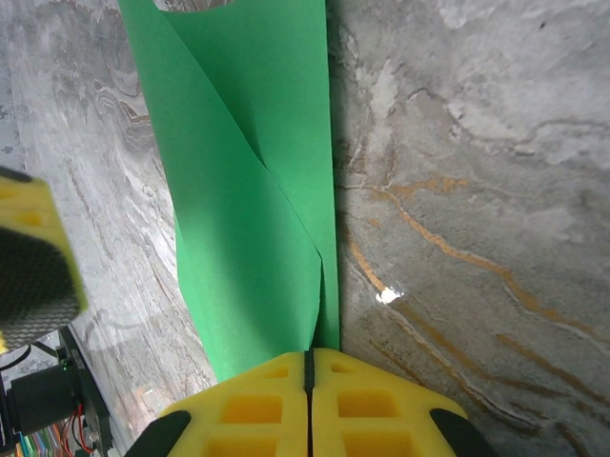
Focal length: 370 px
In camera coordinates, pixel (90, 430) has a depth of 40.8 cm.
Looking at pixel (113, 276) and pixel (324, 290), the camera sits closer to pixel (324, 290).
Depth comparison of pixel (531, 436) and pixel (280, 174): the farther is pixel (280, 174).
Looking through the camera, pixel (246, 131) is about 9.8 cm away.
